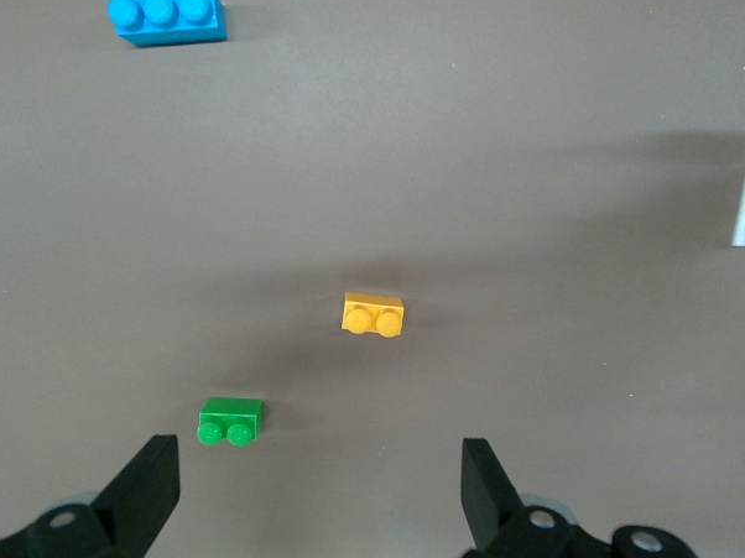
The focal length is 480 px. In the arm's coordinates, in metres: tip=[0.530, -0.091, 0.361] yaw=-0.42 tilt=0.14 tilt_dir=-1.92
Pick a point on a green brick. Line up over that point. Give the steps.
Green brick: pixel (229, 418)
Spot straight below the gripper: (339, 247)
Gap right in the image ~ -0.123 m
Gap up in the image ~ -0.178 m
Image right, in the arm's axes = (cos(yaw), sin(yaw)) = (cos(-0.42), sin(-0.42)) = (0.913, -0.408)
Image up, in the arm's axes = (-sin(yaw), cos(yaw)) = (0.408, 0.913)
Move = gap right * image right + gap up * image up = -0.123 * (0.913, -0.408) + (-0.178) * (0.408, 0.913) = (-0.185, -0.112) m
Target = tip + move = (0.530, -0.091) + (-0.185, -0.112) = (0.345, -0.203) m
Length of the move = sqrt((-0.185)**2 + (-0.112)**2) = 0.216 m
Lined up before the move (within 0.02 m)? 0.216 >= 0.02, so no
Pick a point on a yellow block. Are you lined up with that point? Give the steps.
Yellow block: pixel (369, 313)
Spot straight below the gripper: (339, 247)
Gap right in the image ~ 0.029 m
Gap up in the image ~ -0.060 m
Image right, in the arm's axes = (cos(yaw), sin(yaw)) = (cos(-0.42), sin(-0.42)) = (0.913, -0.408)
Image up, in the arm's axes = (-sin(yaw), cos(yaw)) = (0.408, 0.913)
Move = gap right * image right + gap up * image up = 0.029 * (0.913, -0.408) + (-0.060) * (0.408, 0.913) = (0.002, -0.067) m
Target = tip + move = (0.530, -0.091) + (0.002, -0.067) = (0.532, -0.158) m
Length of the move = sqrt(0.002**2 + (-0.067)**2) = 0.067 m
Lined up (within 0.02 m)? 0.067 >= 0.02, so no
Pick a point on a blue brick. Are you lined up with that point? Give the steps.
Blue brick: pixel (191, 16)
Spot straight below the gripper: (339, 247)
Gap right in the image ~ -0.128 m
Gap up in the image ~ 0.223 m
Image right, in the arm's axes = (cos(yaw), sin(yaw)) = (cos(-0.42), sin(-0.42)) = (0.913, -0.408)
Image up, in the arm's axes = (-sin(yaw), cos(yaw)) = (0.408, 0.913)
Move = gap right * image right + gap up * image up = -0.128 * (0.913, -0.408) + 0.223 * (0.408, 0.913) = (-0.026, 0.256) m
Target = tip + move = (0.530, -0.091) + (-0.026, 0.256) = (0.504, 0.165) m
Length of the move = sqrt((-0.026)**2 + 0.256**2) = 0.257 m
Lined up (within 0.02 m)? 0.257 >= 0.02, so no
